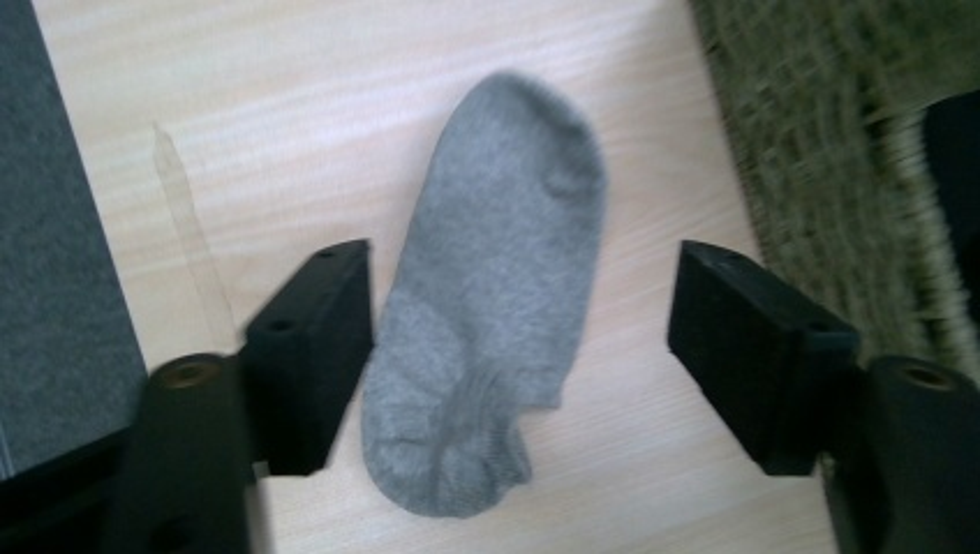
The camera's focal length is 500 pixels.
**Question:** Need the grey ankle sock's length.
**Answer:** 16.1 cm

**Question:** From this photo, how wide is the grey ankle sock?
**Answer:** 7.4 cm

**Question:** Compute the depth of the grey ankle sock in camera coordinates.
**Answer:** 19.3 cm

